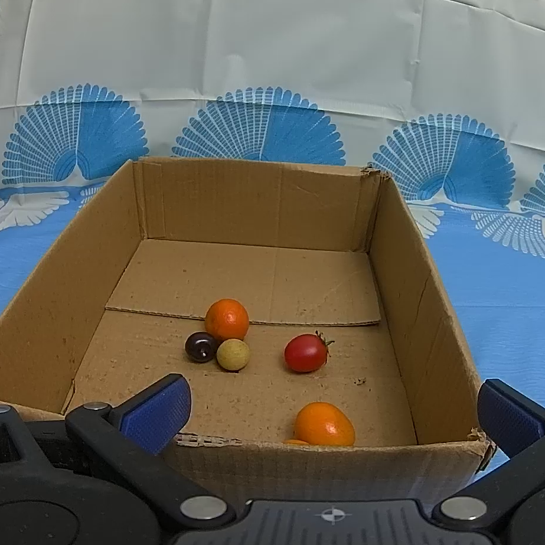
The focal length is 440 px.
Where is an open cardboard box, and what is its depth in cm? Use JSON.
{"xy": [434, 282], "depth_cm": 29.5}
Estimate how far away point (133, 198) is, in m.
0.45
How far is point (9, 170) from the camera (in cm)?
56.7
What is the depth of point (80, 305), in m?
0.33
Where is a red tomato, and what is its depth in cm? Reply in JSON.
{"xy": [305, 353], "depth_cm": 34.6}
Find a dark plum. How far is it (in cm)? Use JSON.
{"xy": [199, 347], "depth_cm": 34.5}
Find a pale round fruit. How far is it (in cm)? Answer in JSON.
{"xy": [233, 354], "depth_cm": 34.2}
